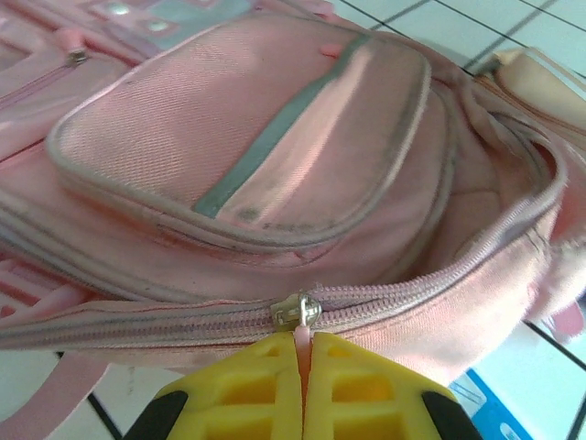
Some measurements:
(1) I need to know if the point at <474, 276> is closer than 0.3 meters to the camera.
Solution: Yes.
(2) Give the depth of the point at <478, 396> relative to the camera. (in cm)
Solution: 18.6 centimeters.
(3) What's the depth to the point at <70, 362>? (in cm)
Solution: 17.8 centimeters.
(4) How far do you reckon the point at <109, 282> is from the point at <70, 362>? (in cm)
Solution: 7.1 centimeters.
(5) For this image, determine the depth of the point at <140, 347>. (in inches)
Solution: 4.3 inches.
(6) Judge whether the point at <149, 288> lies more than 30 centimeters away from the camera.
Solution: No.
